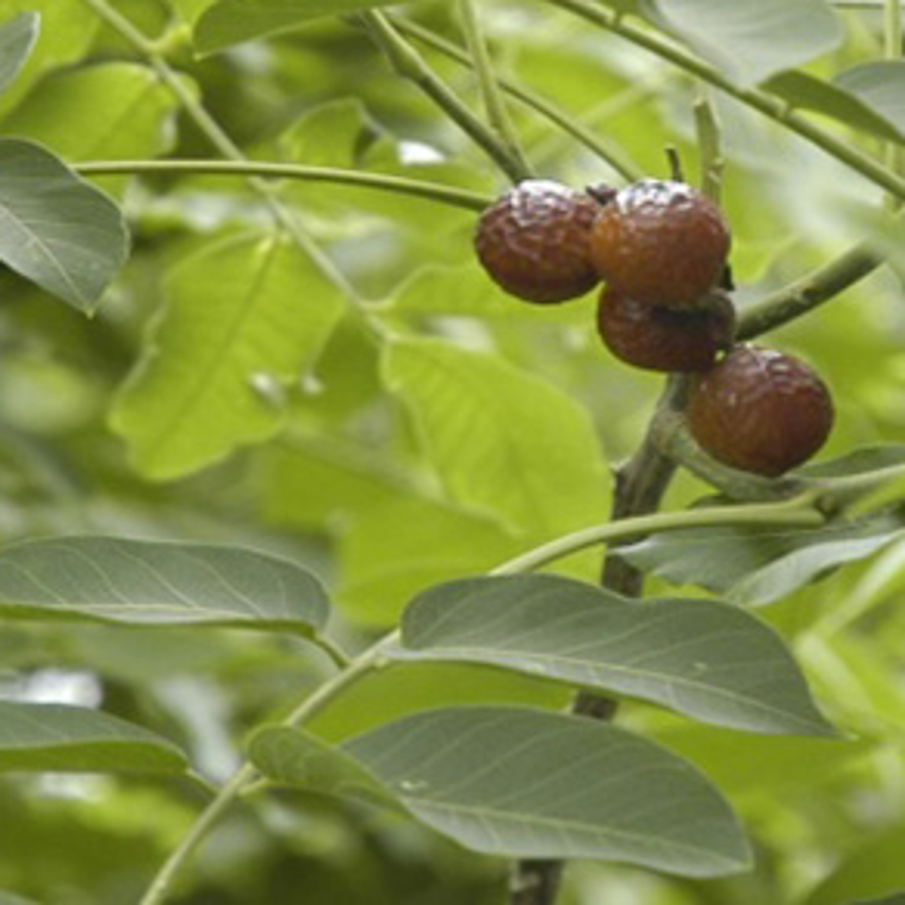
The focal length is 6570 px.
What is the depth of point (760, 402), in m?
0.954
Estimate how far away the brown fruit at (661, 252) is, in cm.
94.4
